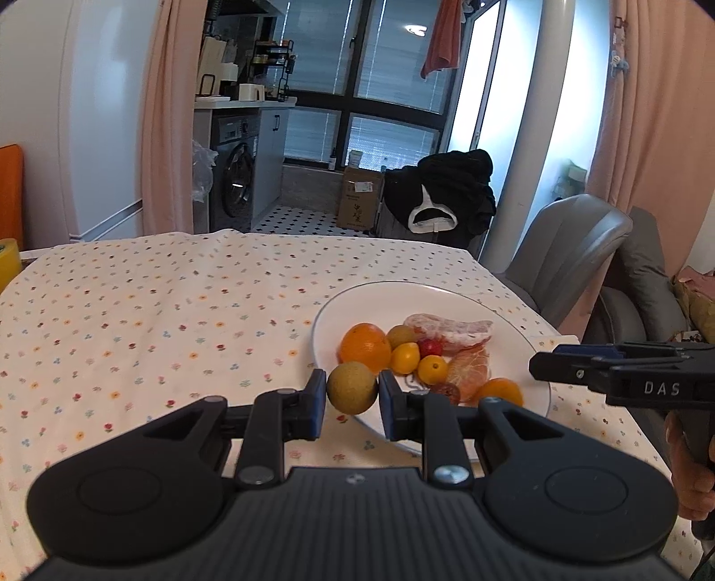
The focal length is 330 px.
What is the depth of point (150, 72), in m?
0.723
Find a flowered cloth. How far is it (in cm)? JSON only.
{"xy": [115, 334], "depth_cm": 25.0}
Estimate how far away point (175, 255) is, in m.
0.383
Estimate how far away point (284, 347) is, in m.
0.286
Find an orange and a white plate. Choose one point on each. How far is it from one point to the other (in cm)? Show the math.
Orange: at (363, 343), depth: about 25.0 cm
White plate: at (385, 303), depth: about 32.5 cm
Offset in the image plane: about 3.8 cm
Depth offset = 32.5 - 25.0 = 7.5 cm
Total distance = sqrt(offset in the image plane^2 + depth offset^2) = sqrt(3.8^2 + 7.5^2) = 8.4 cm
